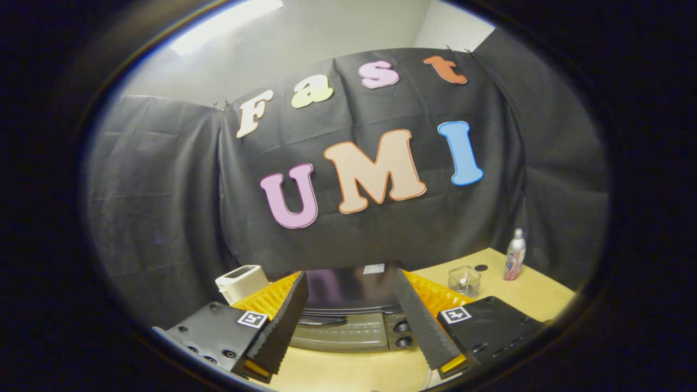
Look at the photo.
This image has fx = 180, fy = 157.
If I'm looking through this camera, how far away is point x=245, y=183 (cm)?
81.3 centimeters
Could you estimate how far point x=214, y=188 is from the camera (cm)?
80.9 centimeters
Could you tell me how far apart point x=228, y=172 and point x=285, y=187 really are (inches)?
16.6 inches
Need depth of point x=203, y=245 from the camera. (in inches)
26.7 inches
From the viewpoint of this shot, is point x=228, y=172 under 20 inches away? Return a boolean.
false
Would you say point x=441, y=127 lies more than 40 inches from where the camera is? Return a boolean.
false
